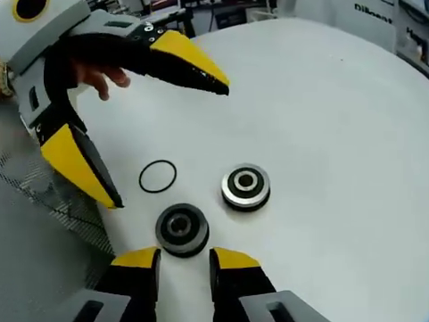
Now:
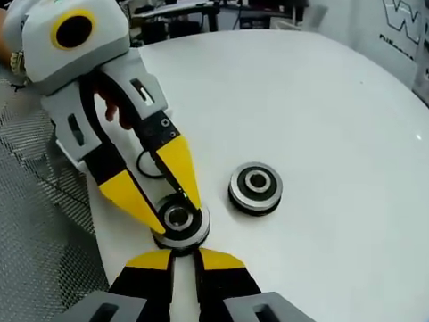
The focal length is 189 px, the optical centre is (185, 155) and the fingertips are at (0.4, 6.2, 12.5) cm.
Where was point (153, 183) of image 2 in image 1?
[154, 197]
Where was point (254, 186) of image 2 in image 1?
[243, 186]
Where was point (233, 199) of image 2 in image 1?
[226, 200]
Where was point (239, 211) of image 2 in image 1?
[233, 210]
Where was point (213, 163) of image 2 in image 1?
[204, 174]
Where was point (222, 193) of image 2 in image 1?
[217, 196]
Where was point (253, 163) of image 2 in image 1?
[240, 165]
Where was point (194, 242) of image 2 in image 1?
[198, 244]
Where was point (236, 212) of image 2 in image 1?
[231, 212]
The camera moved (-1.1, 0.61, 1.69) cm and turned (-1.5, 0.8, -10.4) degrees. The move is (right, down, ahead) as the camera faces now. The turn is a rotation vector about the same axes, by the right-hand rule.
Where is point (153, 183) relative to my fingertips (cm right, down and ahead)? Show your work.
In image 1: (154, 197)
Lens distortion: small
With the camera's turn undone = (154, 197) rotated by (1.5, -0.8, 10.4) degrees = (145, 185)
Shift in x = 145 - 153 = -8 px, too small to triangulate
Depth ≈ 16.4 cm
Right of the camera = (x - centre x) · depth / focal length = (153 - 185) · 16.4 / 189 = -2.8 cm
Down from the camera = (y - centre y) · depth / focal length = (183 - 155) · 16.4 / 189 = 2.4 cm
Offset = (right, down, depth) - fingertips = (-2.8, 2.4, 16.4) - (0.4, 6.2, 12.5) = (-3.2, -3.8, 3.9) cm
Is that point where the fingertips would close? no
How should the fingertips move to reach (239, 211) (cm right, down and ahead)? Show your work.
In image 1: (233, 210)
Lens distortion: small
With the camera's turn undone = (233, 210) rotated by (1.5, -0.8, 10.4) degrees = (220, 212)
Shift in x = 220 - 239 = -19 px
Pixels from centre = 220 - 185 = 35 px
Depth = (focal length · move right - pixels from centre · move ahead) / shift = (189 · (-1.1) - 35 · 1.69) / (-19) = (-207.9 - 59.15) / (-19) = -267.05 / (-19) = 14.1 cm
Right of the camera ≈ 4.3 cm
Down from the camera ≈ 4.5 cm
Offset = (right, down, depth) - fingertips = (4.3, 4.5, 14.1) - (0.4, 6.2, 12.5) = (3.9, -1.7, 1.6) cm
Is that point where the fingertips would close? no
